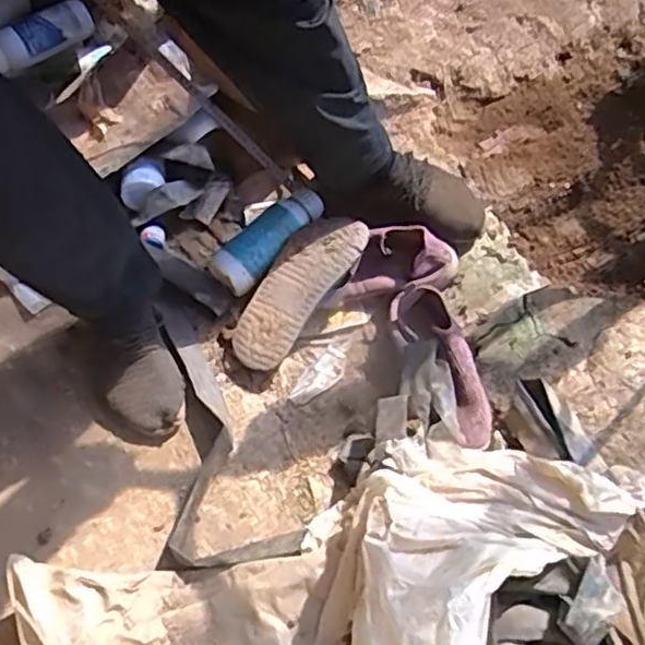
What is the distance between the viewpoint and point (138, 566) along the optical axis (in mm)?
854

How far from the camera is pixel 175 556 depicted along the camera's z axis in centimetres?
83.8

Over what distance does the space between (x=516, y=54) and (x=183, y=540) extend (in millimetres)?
1035

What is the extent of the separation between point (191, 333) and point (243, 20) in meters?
0.453

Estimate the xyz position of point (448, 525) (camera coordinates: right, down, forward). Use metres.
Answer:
(0.122, 0.198, 0.705)

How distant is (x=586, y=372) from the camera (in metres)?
0.932

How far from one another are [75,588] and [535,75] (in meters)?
1.136

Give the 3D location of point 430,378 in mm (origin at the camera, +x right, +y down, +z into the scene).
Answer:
(139, 71, 918)

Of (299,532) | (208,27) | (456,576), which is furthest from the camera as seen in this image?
(299,532)

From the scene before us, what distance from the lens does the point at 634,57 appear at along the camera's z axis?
133.4 centimetres

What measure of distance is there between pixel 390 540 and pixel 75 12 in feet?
3.241

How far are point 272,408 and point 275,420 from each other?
18 millimetres

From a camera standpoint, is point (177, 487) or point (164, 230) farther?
point (164, 230)

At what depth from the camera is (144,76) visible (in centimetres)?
110.4

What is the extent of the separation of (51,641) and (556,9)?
1.331m

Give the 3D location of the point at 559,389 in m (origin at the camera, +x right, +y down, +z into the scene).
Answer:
(0.309, 0.086, 0.938)

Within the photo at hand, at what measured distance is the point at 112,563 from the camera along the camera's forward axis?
0.851 meters

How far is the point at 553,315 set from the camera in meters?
0.976

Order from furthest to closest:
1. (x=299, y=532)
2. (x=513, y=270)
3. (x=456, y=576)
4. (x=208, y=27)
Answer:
(x=513, y=270) → (x=299, y=532) → (x=208, y=27) → (x=456, y=576)

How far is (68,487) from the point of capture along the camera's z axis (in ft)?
2.933

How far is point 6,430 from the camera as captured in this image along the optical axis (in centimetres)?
93.5

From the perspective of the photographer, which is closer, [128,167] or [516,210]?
[128,167]

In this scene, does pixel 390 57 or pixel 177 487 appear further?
pixel 390 57
